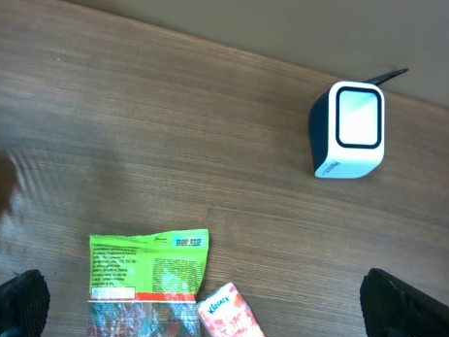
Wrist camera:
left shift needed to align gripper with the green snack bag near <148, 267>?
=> yes
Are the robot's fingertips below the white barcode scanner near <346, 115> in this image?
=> yes
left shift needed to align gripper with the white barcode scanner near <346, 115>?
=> no
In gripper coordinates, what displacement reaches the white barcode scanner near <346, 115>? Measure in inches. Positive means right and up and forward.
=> 7.6, -1.7, 13.8
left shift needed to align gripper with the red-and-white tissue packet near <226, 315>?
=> no
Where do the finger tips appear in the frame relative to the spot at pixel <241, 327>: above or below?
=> above
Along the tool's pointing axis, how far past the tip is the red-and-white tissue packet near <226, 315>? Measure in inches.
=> 7.0
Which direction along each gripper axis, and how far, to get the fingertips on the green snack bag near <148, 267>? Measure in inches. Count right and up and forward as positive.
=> -2.5, -7.2, 8.2
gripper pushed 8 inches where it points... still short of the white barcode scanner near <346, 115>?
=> yes
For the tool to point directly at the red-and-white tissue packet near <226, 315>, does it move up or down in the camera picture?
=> down
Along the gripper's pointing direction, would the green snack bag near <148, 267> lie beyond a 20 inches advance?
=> no
